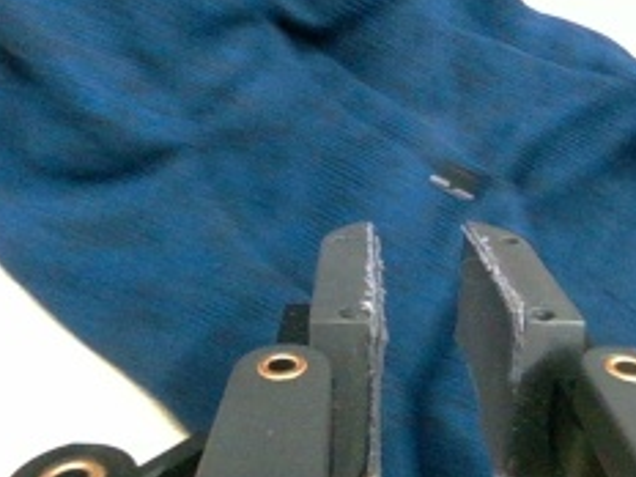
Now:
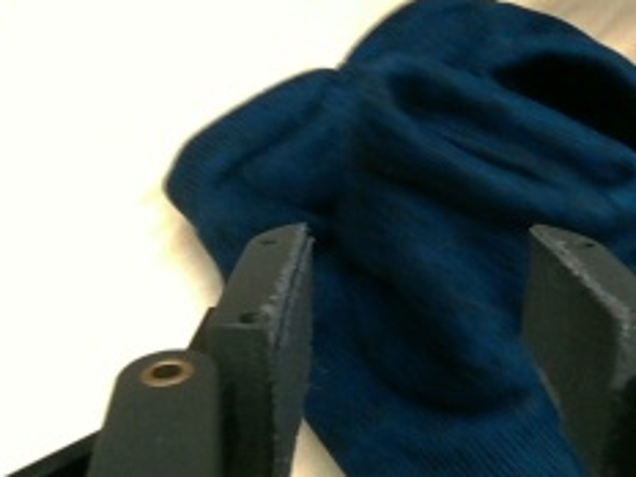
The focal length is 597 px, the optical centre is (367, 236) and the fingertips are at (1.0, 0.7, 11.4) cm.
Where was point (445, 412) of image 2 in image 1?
[84, 180]
